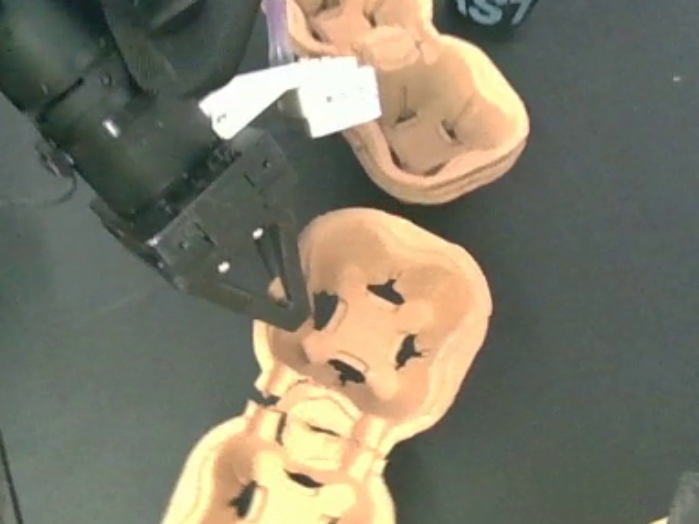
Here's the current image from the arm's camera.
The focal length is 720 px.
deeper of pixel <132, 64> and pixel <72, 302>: Pixel <72, 302>.
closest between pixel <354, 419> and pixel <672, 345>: Pixel <354, 419>.
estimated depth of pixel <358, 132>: 42.9 cm.
